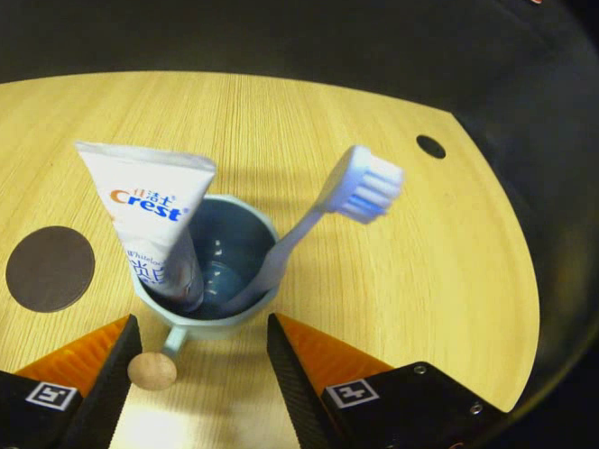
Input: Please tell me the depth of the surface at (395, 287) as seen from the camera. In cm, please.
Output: 26.9 cm
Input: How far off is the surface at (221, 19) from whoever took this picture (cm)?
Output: 32.1 cm
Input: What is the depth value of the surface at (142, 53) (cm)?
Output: 35.2 cm
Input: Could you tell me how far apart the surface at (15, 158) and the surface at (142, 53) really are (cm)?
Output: 27.5 cm
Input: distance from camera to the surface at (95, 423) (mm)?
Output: 56 mm
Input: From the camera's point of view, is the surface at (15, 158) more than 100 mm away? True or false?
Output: true
